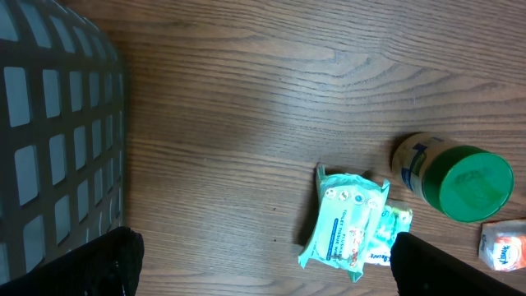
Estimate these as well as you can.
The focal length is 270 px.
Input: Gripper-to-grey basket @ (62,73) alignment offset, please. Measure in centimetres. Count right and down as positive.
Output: (-10.5, -4.6)
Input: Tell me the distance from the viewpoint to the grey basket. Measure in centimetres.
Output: 13.9
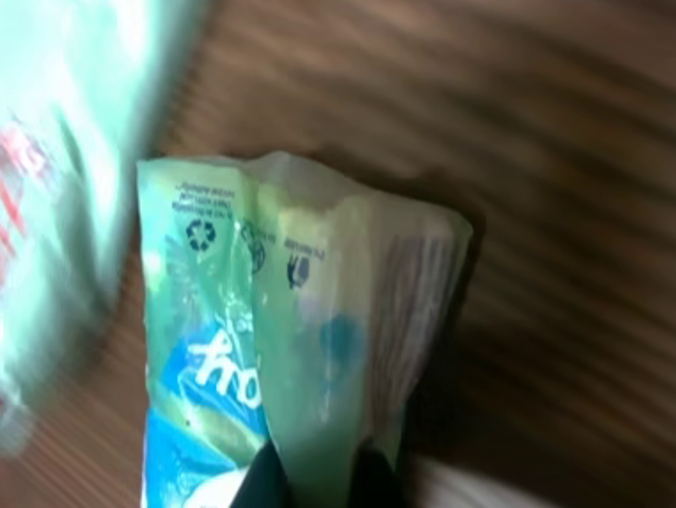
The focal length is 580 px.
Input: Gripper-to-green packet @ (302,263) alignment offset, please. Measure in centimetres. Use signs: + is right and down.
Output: (-0.5, -4.0)
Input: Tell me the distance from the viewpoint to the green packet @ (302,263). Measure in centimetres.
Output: 7.7
